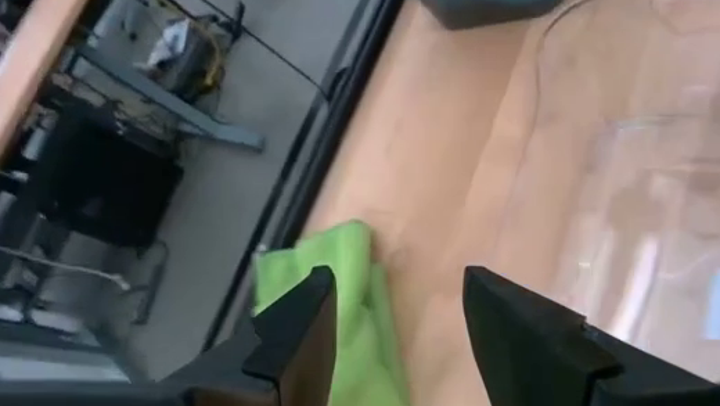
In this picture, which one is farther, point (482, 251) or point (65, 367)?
point (65, 367)

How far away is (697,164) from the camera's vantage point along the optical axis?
27.4 centimetres

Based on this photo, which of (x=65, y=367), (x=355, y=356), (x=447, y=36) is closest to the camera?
(x=355, y=356)

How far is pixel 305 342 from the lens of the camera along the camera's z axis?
0.072 metres

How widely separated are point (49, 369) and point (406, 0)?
213.8 centimetres

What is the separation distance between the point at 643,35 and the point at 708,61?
0.163 ft

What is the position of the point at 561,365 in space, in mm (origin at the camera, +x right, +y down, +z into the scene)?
(29, 23, 63)

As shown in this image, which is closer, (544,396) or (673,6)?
(544,396)

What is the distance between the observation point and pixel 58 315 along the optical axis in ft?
8.562

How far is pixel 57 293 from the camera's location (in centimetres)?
260.7

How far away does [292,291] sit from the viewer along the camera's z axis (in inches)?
3.57

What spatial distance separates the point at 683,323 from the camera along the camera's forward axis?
0.808ft

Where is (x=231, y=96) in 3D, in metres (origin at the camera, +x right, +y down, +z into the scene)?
(-0.760, -0.631, 2.675)

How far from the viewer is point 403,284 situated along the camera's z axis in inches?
14.28

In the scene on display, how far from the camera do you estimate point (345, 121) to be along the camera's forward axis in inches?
18.98

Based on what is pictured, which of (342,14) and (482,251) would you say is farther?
(342,14)

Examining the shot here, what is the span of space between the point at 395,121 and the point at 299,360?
393mm

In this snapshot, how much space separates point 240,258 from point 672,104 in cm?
188.2

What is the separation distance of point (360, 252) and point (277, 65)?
231.9cm

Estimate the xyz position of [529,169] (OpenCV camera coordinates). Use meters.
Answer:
(0.128, -0.025, 0.339)

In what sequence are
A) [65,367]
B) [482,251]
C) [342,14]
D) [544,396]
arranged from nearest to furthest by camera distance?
[544,396] < [482,251] < [65,367] < [342,14]

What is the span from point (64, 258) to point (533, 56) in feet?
9.807

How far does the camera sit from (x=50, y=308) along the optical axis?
8.494 feet
